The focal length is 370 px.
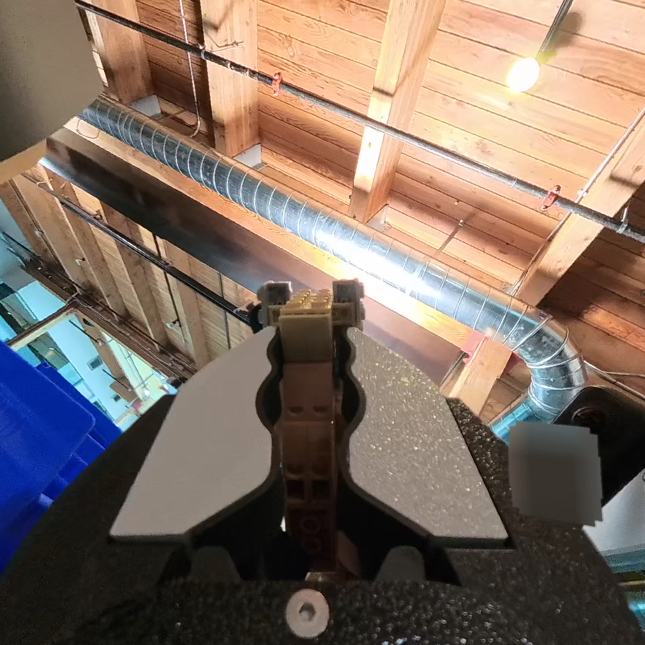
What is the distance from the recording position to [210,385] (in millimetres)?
94

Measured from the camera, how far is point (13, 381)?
0.256m

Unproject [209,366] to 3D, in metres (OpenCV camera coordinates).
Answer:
(-0.032, 0.014, 0.102)

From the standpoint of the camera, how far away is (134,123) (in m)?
2.911

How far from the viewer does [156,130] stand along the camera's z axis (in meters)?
2.857

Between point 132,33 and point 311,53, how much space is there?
1741 millimetres

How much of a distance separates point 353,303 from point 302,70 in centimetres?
315.1

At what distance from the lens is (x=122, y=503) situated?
6.3 cm

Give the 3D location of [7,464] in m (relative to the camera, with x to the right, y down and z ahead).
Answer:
(-0.200, 0.092, 0.219)

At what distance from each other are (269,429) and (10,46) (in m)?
0.735

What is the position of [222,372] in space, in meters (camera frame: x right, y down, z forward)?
(-0.028, 0.015, 0.099)

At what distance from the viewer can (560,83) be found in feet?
6.680

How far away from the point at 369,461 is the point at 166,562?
0.133 ft

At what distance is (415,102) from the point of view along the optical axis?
246.2 cm

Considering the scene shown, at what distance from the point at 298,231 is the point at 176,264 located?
3.114 m

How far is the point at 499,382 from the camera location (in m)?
3.007

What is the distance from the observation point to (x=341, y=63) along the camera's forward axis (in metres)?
2.602
